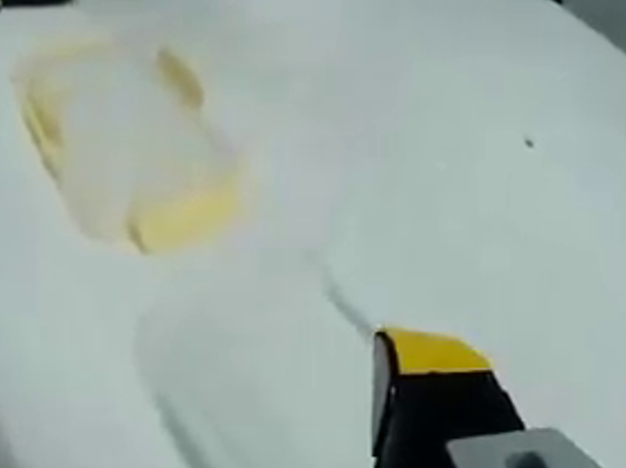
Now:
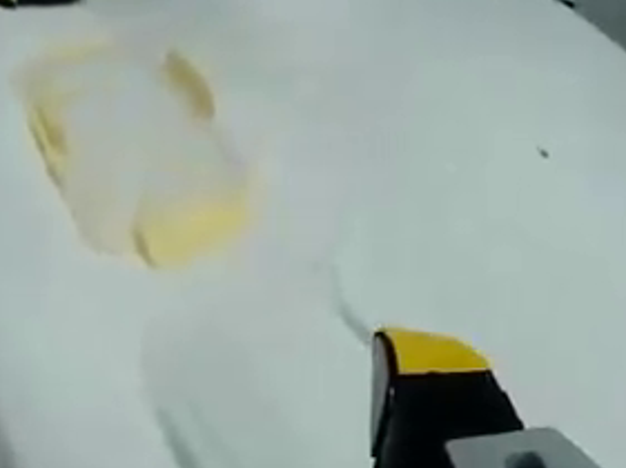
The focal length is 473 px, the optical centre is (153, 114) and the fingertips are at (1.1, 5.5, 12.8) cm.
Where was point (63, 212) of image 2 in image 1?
[59, 203]
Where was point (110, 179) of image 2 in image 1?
[104, 171]
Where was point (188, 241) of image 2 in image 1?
[180, 229]
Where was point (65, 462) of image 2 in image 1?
[65, 447]
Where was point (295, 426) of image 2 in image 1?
[290, 410]
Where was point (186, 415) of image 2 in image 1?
[183, 399]
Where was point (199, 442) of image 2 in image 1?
[197, 426]
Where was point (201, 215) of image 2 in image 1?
[193, 204]
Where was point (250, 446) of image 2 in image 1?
[247, 430]
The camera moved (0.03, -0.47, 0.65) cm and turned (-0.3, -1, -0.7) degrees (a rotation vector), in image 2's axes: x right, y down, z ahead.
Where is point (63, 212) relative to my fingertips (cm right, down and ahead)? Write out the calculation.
Match in image 1: (59, 203)
Lens distortion: too large to triangulate
Depth by eye ≈ 25.7 cm
Right of the camera ≈ -5.1 cm
Down from the camera ≈ 5.5 cm
Offset = (right, down, depth) - fingertips = (-5.1, 5.5, 25.7) - (1.1, 5.5, 12.8) = (-6.2, 0.0, 12.9) cm
Between the fingers? no
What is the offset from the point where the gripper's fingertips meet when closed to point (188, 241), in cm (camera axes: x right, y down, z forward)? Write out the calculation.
Match in image 1: (180, 229)
Lens distortion: too large to triangulate
Depth by eye ≈ 24.3 cm
Right of the camera ≈ 1.8 cm
Down from the camera ≈ 6.7 cm
Offset = (right, down, depth) - fingertips = (1.8, 6.7, 24.3) - (1.1, 5.5, 12.8) = (0.7, 1.2, 11.5) cm
Between the fingers? no
